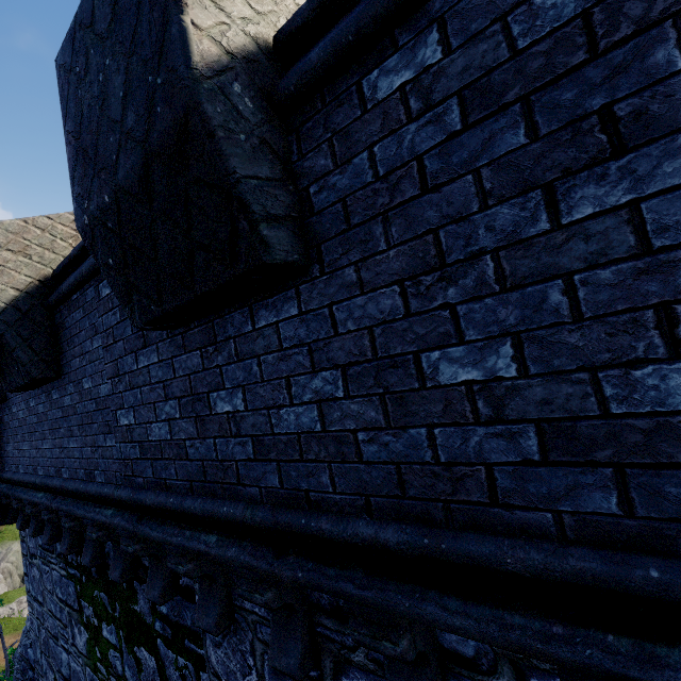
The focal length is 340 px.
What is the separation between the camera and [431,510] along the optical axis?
4.54 feet

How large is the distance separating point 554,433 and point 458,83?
1277 mm

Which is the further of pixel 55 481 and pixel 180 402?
pixel 55 481

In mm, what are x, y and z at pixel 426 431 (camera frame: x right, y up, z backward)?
(347, -369, -1380)

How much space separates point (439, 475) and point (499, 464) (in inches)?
9.4

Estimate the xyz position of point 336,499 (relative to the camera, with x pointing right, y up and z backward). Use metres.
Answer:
(-0.02, -0.78, -1.67)

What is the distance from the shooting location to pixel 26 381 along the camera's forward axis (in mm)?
3918

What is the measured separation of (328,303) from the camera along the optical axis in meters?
1.64

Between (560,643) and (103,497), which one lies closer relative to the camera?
(560,643)

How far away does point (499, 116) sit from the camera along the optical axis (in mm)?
1165

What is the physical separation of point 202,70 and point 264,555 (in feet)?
8.43

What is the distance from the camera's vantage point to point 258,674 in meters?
2.92

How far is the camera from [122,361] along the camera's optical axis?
3016 millimetres

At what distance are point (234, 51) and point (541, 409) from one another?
1966mm

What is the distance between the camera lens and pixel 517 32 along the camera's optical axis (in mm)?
1121

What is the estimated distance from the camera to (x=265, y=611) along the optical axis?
2816mm

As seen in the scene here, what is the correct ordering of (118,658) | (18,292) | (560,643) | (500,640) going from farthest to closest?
(118,658) → (18,292) → (500,640) → (560,643)

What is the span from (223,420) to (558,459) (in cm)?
181

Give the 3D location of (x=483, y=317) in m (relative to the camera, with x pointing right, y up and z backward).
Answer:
(0.52, 0.08, -1.23)

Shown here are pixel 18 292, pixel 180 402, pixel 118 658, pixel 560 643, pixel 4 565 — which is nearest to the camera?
pixel 560 643

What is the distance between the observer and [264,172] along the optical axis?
154 cm

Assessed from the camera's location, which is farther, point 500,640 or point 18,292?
point 18,292

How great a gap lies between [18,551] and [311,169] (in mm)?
50502
